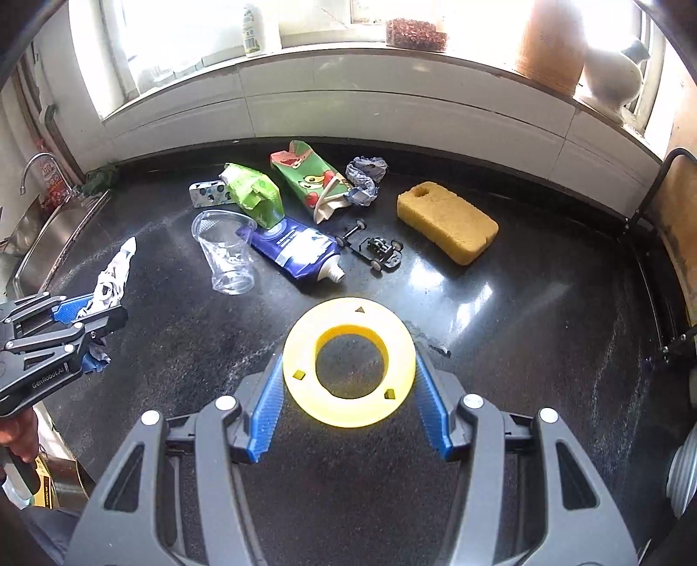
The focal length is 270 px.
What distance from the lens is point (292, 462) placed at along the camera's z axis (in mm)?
167

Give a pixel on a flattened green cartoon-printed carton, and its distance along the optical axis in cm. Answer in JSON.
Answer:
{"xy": [312, 183], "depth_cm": 28.0}

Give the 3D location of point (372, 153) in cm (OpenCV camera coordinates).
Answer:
(2.9, -17.6, 32.8)

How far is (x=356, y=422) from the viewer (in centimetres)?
9.5

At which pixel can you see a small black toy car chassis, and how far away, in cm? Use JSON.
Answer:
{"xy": [375, 250], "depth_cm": 26.2}

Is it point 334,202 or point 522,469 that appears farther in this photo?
point 334,202

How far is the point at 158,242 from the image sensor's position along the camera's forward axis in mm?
302

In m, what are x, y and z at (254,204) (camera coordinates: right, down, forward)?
(-0.094, -0.079, 0.242)

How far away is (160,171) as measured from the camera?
42.8 centimetres

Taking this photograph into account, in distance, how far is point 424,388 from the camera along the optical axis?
0.093m

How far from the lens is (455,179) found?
0.323 m

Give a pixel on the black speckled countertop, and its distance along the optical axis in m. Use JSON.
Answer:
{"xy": [545, 314], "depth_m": 0.221}

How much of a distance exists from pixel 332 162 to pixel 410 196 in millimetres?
145

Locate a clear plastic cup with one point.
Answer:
(227, 253)

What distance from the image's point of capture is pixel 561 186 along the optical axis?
0.902ft

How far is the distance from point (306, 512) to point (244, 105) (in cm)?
48.5

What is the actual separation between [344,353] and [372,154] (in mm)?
261

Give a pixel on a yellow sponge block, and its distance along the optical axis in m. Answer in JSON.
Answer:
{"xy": [447, 220], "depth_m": 0.251}

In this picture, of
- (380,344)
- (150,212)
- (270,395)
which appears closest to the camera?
(270,395)

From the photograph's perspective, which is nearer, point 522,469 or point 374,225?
point 522,469

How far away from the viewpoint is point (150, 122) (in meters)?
0.340

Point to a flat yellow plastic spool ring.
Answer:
[349, 368]

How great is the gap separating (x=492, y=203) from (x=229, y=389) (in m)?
0.372
